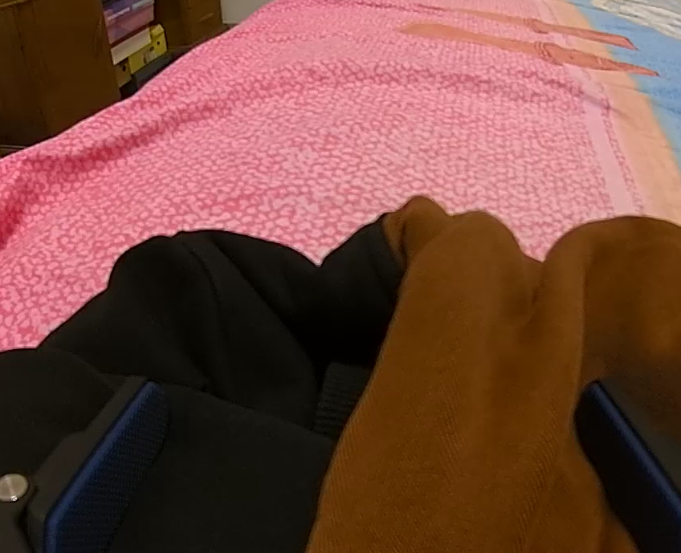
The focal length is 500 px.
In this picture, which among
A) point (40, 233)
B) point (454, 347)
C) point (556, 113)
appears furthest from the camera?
point (556, 113)

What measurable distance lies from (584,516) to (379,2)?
0.571 meters

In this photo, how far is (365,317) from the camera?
5.32 inches

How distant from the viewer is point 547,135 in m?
0.288

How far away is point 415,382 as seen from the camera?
95mm

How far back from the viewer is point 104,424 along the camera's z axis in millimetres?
88

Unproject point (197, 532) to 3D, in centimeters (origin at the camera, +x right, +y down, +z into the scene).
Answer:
(-2.9, 5.2, 8.7)

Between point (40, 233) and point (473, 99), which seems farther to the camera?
point (473, 99)

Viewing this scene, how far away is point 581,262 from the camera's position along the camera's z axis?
12.2 cm

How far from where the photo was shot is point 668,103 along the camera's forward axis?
0.345 m

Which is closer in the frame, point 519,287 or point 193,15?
point 519,287

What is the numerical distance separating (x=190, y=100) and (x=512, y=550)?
309 millimetres

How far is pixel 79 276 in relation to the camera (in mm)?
203

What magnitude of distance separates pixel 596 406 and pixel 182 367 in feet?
0.345

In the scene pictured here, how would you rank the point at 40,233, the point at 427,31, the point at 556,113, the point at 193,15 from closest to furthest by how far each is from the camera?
1. the point at 40,233
2. the point at 556,113
3. the point at 427,31
4. the point at 193,15

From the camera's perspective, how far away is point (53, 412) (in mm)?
101

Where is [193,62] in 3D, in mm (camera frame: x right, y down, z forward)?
(-137, -194, 406)

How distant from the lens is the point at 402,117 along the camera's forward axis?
295 mm

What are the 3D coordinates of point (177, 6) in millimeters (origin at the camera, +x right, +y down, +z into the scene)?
(-662, -1050, 1654)

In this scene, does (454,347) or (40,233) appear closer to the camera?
(454,347)

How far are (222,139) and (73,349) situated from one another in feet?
0.617

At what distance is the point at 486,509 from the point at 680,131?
369mm

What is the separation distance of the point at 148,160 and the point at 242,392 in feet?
0.618
